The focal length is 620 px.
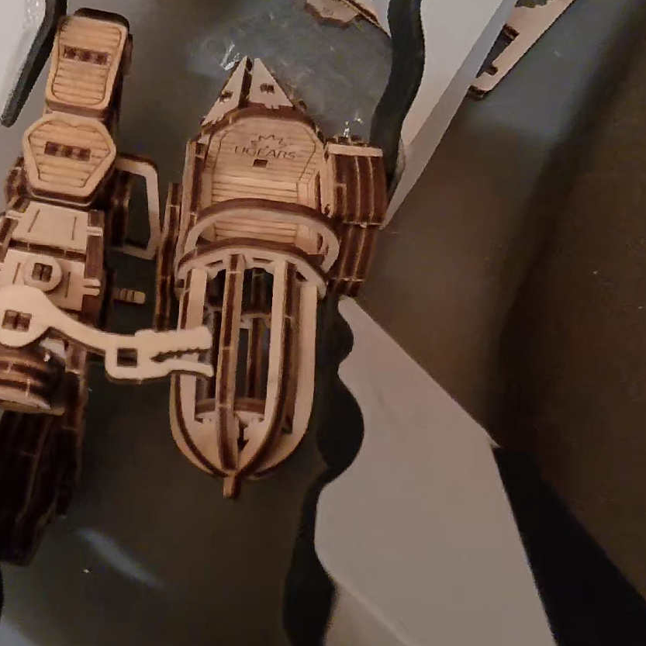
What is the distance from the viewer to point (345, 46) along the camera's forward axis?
216mm

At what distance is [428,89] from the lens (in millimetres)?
146

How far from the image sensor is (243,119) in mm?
142

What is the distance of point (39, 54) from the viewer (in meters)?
0.125

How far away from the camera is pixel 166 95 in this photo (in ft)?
0.614

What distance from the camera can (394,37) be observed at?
0.500 ft

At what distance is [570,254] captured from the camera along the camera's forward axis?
175mm

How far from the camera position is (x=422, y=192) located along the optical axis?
0.678 ft
